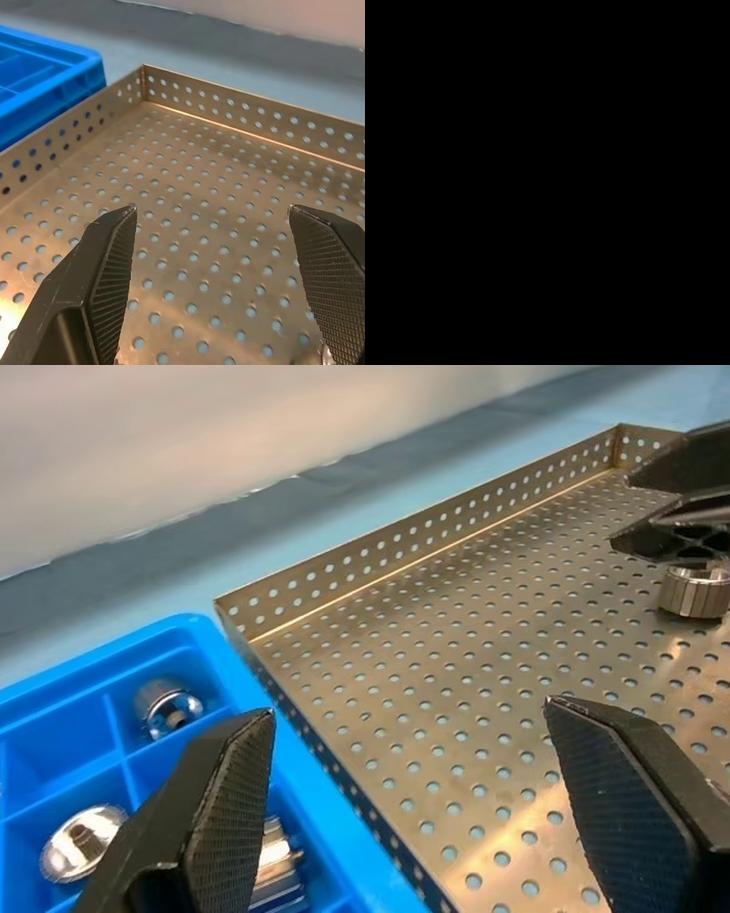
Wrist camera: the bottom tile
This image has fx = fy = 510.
Prompt: depth from camera for the point at (221, 499)
In cm, please.
Response: about 62.8 cm

Prompt: What's the camera's distance to the point at (407, 819)? In cm, please.
Response: about 22.5 cm

Prompt: Is the gap between the camera and the point at (538, 811) smaller than 16 cm? Reply YES or NO.
Response: NO

Prompt: Measure how far the point at (157, 799) and the roller at (695, 589) are from each other. In cm, please.
Response: about 31.5 cm

Prompt: How far does the point at (539, 565) sit from the point at (56, 627)? In cm, please.
Response: about 39.8 cm

Prompt: At what distance from the camera does the roller at (695, 589) appear? In cm, please.
Response: about 29.0 cm

Prompt: Taking 10 cm as the threshold, is the point at (176, 690) beyond it from the camera? Reply YES or NO.
Response: YES

Prompt: From the camera's point of view, is the point at (539, 565) more than 75 cm away? Reply YES or NO.
Response: NO

